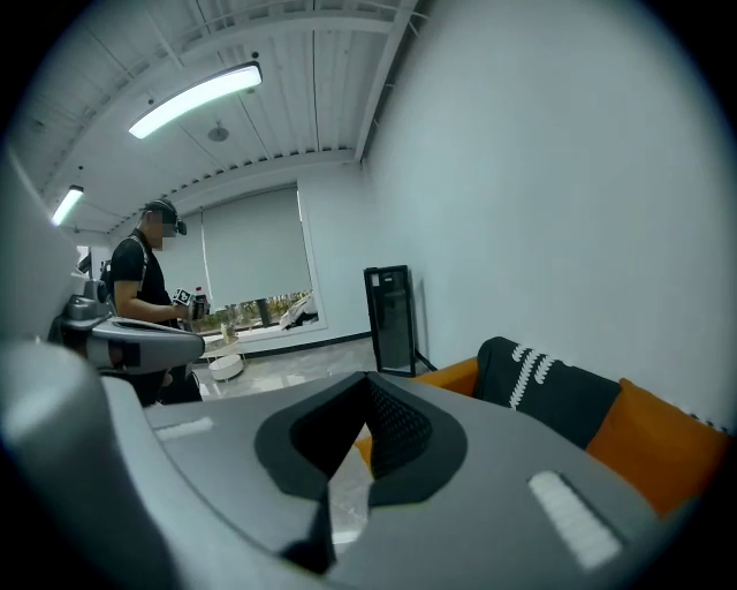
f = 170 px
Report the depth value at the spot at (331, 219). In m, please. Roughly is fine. around 2.35 m
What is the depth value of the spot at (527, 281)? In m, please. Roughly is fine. around 0.54 m
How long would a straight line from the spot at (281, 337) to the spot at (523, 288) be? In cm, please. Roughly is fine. around 275 cm
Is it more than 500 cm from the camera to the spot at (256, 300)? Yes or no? no
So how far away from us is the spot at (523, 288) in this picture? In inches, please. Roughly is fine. around 22 in
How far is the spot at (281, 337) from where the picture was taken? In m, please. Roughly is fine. around 2.41 m
